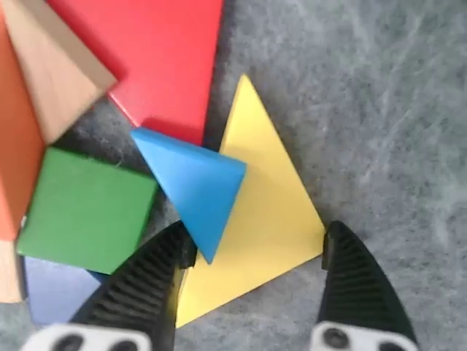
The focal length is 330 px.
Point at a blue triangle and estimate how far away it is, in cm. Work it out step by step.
Location: (196, 183)
Endpoints: (168, 198), (232, 158)
Size in pixels = √((232 − 168)² + (198 − 158)²) = 75 px
Real size ≈ 2.3 cm
Distance from the camera = focal length × real size / size in pixels = 330 × 2.3 / 75 = 10.1 cm
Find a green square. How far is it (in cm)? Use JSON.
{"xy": [86, 210], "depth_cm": 11.0}
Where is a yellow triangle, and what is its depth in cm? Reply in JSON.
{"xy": [255, 219], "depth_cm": 11.3}
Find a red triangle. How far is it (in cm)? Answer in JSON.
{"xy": [157, 55], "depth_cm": 9.6}
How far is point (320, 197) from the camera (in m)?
0.12
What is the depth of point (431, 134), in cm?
10.8
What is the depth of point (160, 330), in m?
0.08
